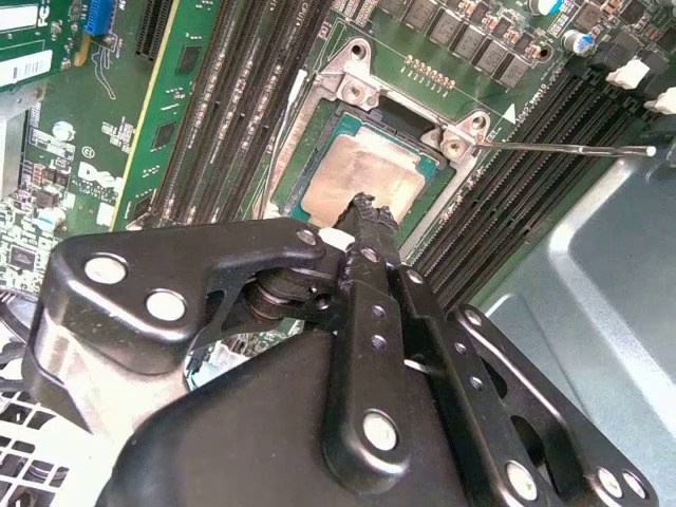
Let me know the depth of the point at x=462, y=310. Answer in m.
0.121 m.
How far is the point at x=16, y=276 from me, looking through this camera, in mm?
Somewhere near 214 mm.
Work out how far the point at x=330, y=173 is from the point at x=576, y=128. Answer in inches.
Around 4.0 in.
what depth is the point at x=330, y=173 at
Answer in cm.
17.4 cm or so.
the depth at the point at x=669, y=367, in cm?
Depth: 13.2 cm.
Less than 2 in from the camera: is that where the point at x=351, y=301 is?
No.
